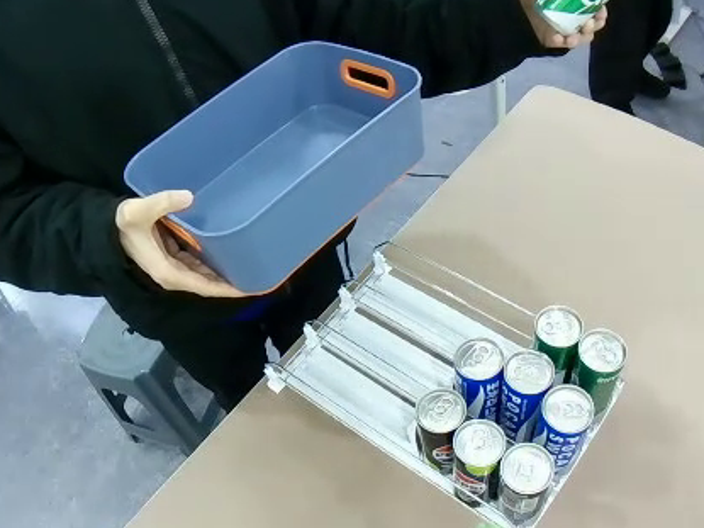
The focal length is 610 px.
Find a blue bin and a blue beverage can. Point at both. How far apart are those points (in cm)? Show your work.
Blue bin: pixel (297, 145), depth ≈ 67.6 cm
Blue beverage can: pixel (479, 357), depth ≈ 60.0 cm
Difference in the image plane ≈ 30.5 cm
Depth difference = 67.6 - 60.0 = 7.6 cm
Distance = √(difference in the image plane² + depth difference²) = √(30.5² + 7.6²) = 31.4 cm
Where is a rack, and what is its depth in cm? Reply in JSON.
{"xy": [384, 343], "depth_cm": 79.4}
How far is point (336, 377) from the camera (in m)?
0.783
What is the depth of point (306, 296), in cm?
101.4
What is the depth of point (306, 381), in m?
0.789
